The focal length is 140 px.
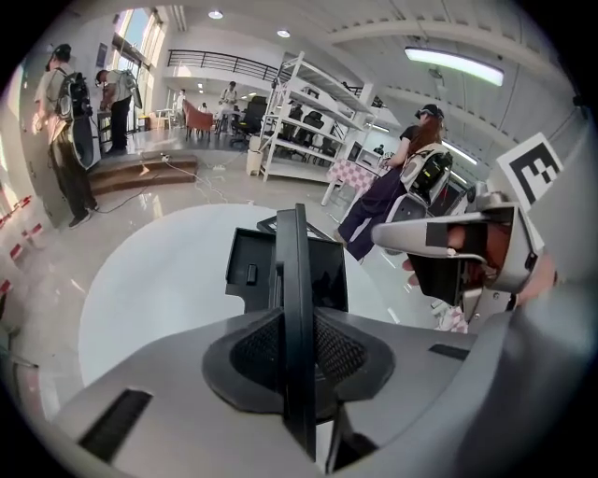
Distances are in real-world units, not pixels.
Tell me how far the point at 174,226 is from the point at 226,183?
71.20 inches

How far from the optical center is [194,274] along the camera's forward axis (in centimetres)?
18.6

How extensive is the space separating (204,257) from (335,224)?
1837 millimetres

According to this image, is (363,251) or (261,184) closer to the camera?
(363,251)

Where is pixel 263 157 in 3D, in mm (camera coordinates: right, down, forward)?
(-565, -1515, 2271)

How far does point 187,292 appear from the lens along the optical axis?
0.545 ft

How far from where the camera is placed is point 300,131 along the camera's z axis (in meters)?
2.421

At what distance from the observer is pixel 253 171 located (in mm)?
2151

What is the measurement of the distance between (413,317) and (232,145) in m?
4.025

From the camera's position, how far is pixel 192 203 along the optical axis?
4.049 feet

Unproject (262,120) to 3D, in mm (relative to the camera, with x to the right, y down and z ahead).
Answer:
(-648, -2419, 2267)

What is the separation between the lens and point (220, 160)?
1.997 meters

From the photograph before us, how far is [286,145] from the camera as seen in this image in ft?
6.111

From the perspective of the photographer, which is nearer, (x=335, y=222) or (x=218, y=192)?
(x=218, y=192)

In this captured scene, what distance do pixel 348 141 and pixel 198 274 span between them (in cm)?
355.3

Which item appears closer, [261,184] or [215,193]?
[215,193]

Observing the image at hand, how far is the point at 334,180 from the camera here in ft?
5.890

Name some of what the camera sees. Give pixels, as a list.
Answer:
- black handset (296, 272)
